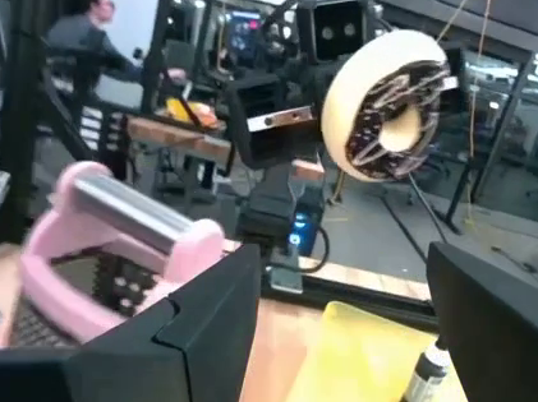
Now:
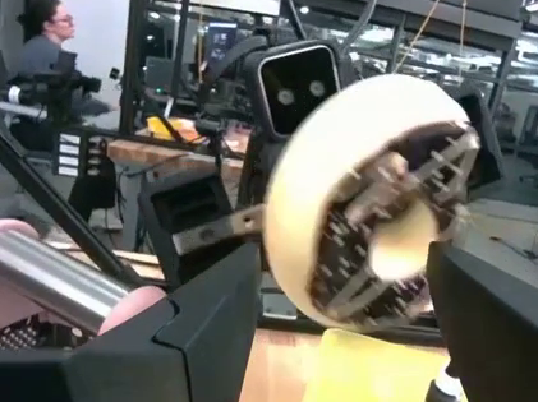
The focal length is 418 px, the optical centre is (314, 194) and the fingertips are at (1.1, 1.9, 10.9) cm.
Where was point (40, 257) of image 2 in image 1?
[120, 192]
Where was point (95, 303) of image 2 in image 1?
[166, 229]
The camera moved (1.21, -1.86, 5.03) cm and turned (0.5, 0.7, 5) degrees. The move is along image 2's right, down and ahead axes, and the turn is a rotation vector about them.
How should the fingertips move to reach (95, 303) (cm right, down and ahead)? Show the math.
In image 1: (166, 229)
Lens distortion: small
Without the rotation = (166, 229) rotated by (-0.5, -0.7, -5) degrees = (164, 246)
Shift in x = 164 − 95 = 69 px
Pixels from centre = 164 − 314 = -150 px
Depth = (focal length × move right − pixels from centre × move ahead) ÷ shift = (418 × 1.21 − (-150) × 5.03) ÷ 69 = (505.78 − (-754.5)) ÷ 69 = 1260.28 ÷ 69 = 18.3 cm
Right of the camera = (x − centre x) × depth ÷ focal length = (95 − 314) × 18.3 ÷ 418 = -9.6 cm
Down from the camera = (y − centre y) × depth ÷ focal length = (303 − 194) × 18.3 ÷ 418 = 4.8 cm
From the fingertips = (right, down, depth) − fingertips = (-9.6, 4.8, 18.3) − (1.1, 1.9, 10.9) = (-10.7, 2.9, 7.4) cm
Would the fingertips close on that exact spot? no
